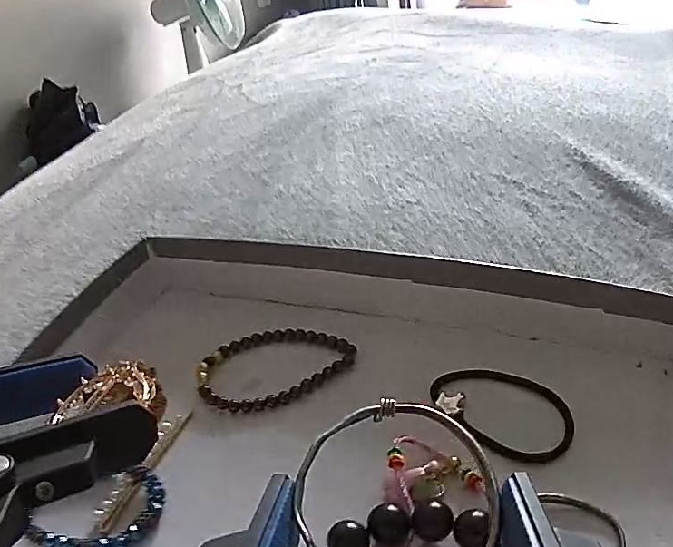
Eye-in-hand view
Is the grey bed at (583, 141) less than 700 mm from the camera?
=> yes
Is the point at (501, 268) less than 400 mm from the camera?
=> yes
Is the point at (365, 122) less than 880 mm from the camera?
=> yes
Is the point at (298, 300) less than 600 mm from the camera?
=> yes
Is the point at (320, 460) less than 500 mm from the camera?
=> yes
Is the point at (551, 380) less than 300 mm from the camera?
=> yes
